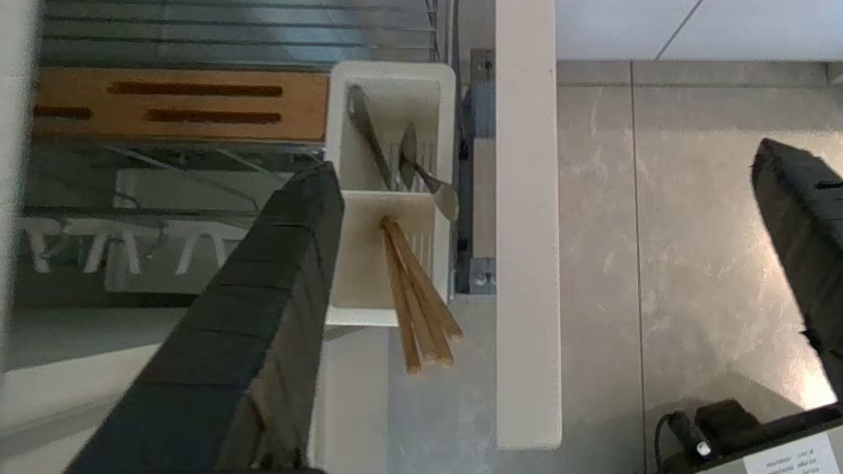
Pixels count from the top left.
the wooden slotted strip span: 0.20 m
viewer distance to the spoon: 0.44 m
